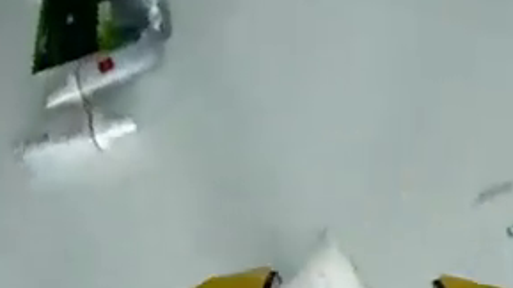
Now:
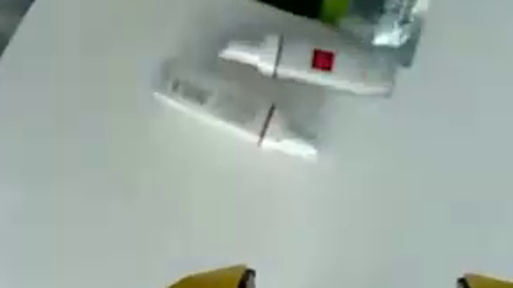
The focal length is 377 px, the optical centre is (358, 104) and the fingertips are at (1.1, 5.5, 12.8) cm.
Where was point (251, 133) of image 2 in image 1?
[86, 137]
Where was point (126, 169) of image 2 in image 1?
[31, 230]
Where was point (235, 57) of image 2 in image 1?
[55, 104]
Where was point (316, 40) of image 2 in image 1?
[98, 58]
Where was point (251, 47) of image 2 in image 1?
[61, 90]
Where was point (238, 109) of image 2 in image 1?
[69, 128]
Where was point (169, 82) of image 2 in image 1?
[21, 144]
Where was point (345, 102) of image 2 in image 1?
[142, 81]
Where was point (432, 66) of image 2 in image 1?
[192, 25]
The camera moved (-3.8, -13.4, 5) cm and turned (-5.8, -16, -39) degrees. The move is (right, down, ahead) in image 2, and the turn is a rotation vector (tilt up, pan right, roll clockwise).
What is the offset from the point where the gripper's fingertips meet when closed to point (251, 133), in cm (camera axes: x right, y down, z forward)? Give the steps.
Same point in image 1: (86, 137)
Lens distortion: too large to triangulate
Depth by eye ≈ 22.8 cm
Right of the camera = (x − centre x) × depth / focal length = (251 − 358) × 22.8 / 377 = -6.5 cm
Down from the camera = (y − centre y) × depth / focal length = (133 − 104) × 22.8 / 377 = 1.8 cm
From the fingertips = (right, down, depth) − fingertips = (-6.5, 1.8, 22.8) − (1.1, 5.5, 12.8) = (-7.6, -3.7, 10.0) cm
Between the fingers? no
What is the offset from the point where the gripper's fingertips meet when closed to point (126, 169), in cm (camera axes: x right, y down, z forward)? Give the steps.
Same point in image 1: (31, 230)
Lens distortion: too large to triangulate
Depth by eye ≈ 22.6 cm
Right of the camera ≈ -16.3 cm
Down from the camera ≈ 4.6 cm
From the fingertips = (right, down, depth) − fingertips = (-16.3, 4.6, 22.6) − (1.1, 5.5, 12.8) = (-17.4, -0.9, 9.8) cm
Between the fingers? no
